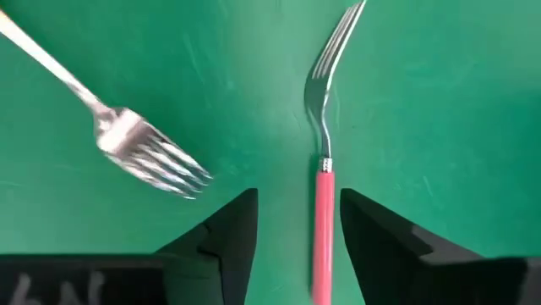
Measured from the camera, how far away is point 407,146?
20.5 centimetres

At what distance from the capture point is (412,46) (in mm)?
194

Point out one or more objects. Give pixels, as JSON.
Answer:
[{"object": "red-pink-handled fork", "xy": [322, 169]}]

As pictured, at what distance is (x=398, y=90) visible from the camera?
19.8 centimetres

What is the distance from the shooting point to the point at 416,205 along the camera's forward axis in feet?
0.698

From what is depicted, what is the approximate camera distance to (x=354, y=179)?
0.665 ft

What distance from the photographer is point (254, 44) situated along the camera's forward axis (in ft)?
0.590

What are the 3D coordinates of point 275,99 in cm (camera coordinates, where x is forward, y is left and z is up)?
(18.7, -0.1, 3.8)

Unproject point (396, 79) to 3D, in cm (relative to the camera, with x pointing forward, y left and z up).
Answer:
(19.7, -8.8, 5.4)

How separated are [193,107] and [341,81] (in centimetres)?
10.2

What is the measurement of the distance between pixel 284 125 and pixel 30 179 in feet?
0.548

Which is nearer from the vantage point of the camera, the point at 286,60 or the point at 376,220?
the point at 376,220

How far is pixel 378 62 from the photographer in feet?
0.632

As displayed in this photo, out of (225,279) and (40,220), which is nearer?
(225,279)

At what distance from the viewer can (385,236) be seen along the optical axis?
71 mm

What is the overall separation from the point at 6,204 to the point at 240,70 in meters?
0.172

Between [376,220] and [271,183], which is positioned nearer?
[376,220]
